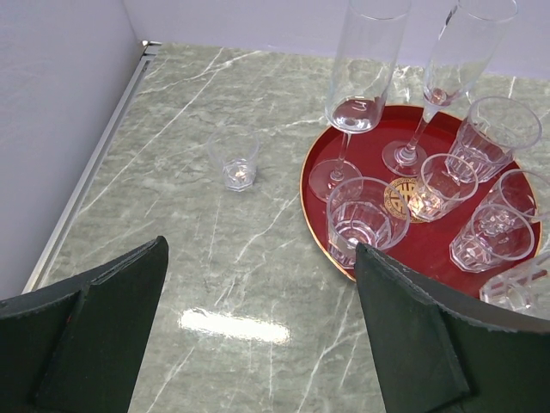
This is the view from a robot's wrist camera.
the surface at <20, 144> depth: 0.404 m.
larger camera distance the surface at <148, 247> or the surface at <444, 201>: The surface at <444, 201>.
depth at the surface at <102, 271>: 0.103 m.
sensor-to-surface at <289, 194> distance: 0.459 m.
